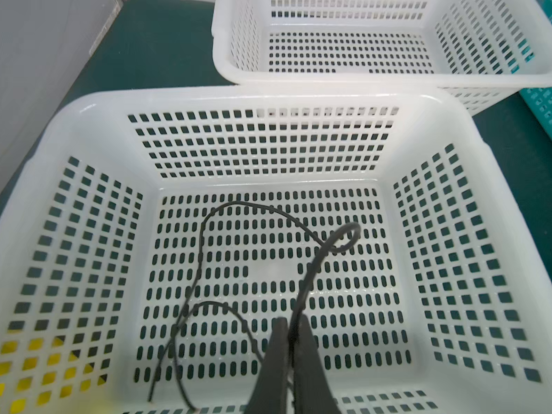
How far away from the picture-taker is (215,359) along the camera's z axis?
21.9cm

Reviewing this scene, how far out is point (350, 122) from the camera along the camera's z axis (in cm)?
22.2

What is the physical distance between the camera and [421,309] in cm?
21.8

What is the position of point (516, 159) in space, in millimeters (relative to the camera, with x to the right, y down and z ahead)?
(316, -58, 290)

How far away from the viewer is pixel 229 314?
0.23 meters

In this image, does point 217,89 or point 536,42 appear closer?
point 217,89

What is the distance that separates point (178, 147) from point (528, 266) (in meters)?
0.29

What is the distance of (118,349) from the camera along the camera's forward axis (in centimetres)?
21.8

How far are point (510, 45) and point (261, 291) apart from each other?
380mm

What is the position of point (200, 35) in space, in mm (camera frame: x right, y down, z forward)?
(-124, -267, 386)

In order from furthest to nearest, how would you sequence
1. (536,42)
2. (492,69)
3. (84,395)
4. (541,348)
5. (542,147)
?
1. (542,147)
2. (492,69)
3. (536,42)
4. (84,395)
5. (541,348)

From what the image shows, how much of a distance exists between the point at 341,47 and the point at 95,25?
42.1 cm

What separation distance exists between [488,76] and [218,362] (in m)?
0.34

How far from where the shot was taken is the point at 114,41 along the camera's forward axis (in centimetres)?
38.5

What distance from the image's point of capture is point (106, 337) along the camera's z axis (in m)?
0.21

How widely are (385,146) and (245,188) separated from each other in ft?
0.53

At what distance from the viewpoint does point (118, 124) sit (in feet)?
0.70

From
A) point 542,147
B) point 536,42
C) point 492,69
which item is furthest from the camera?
point 542,147

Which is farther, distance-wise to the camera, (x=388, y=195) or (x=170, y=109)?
(x=388, y=195)

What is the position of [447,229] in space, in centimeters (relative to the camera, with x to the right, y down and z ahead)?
(15.0, 1.8, 19.7)

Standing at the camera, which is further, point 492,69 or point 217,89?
point 492,69

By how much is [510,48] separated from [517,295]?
10.75 inches

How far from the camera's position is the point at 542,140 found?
11.80 inches
